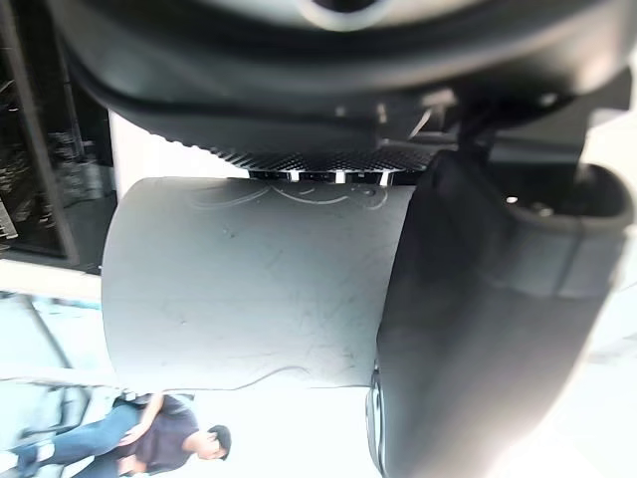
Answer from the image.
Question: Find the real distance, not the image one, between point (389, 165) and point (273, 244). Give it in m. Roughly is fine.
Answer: 0.04 m

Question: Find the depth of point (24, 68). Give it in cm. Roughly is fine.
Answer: 32 cm

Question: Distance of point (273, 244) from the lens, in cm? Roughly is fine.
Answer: 8 cm

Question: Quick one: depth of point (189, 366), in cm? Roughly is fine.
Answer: 8 cm

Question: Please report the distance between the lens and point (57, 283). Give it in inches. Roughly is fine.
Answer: 24 in

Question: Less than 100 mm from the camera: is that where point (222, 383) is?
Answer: yes

